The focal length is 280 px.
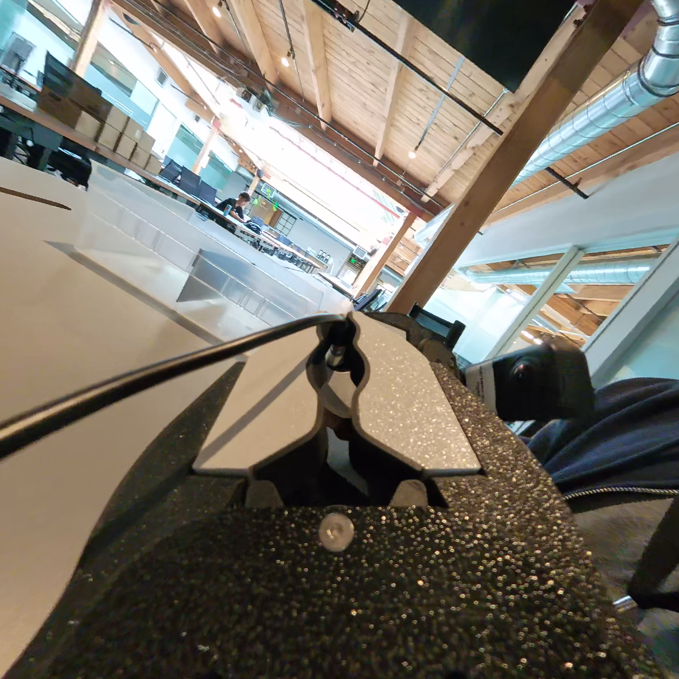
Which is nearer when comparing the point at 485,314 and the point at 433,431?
the point at 433,431

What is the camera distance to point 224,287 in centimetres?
33.1

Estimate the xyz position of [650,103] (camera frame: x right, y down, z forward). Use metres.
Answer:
(1.703, -1.296, 1.561)

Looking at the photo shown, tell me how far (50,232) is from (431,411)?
1.558ft

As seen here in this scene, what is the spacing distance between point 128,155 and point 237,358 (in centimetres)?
283.6

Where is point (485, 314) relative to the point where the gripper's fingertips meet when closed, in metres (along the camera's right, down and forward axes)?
(1.803, -0.297, 3.385)

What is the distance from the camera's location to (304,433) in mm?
70

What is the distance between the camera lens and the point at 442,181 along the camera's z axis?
4.805 meters

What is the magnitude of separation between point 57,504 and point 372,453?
0.480ft

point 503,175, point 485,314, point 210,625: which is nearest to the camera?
point 210,625

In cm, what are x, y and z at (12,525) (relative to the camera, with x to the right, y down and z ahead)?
(-12.5, 7.1, 10.9)

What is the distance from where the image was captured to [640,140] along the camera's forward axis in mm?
2627

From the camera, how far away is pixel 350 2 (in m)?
3.125

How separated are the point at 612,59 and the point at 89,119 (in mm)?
3845

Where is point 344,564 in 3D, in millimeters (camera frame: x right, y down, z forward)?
(1, 36, 45)

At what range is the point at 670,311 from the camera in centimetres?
169.1

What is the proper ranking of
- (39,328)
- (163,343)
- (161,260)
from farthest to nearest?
(161,260) → (163,343) → (39,328)

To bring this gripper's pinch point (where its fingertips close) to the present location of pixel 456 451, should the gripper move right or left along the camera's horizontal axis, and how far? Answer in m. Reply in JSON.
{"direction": "right", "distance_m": 0.028}

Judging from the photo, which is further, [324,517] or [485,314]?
[485,314]

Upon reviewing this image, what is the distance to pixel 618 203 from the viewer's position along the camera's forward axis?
98.78 inches

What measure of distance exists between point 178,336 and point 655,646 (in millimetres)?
421

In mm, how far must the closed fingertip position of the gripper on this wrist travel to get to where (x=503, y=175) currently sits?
1926

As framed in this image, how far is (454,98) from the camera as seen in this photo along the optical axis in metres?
2.806

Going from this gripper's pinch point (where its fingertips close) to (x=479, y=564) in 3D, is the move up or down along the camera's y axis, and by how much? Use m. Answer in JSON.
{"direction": "down", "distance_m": 0.047}

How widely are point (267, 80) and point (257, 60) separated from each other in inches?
10.74

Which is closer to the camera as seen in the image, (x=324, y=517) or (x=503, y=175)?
(x=324, y=517)

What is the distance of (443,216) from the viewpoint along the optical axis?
4.666 m
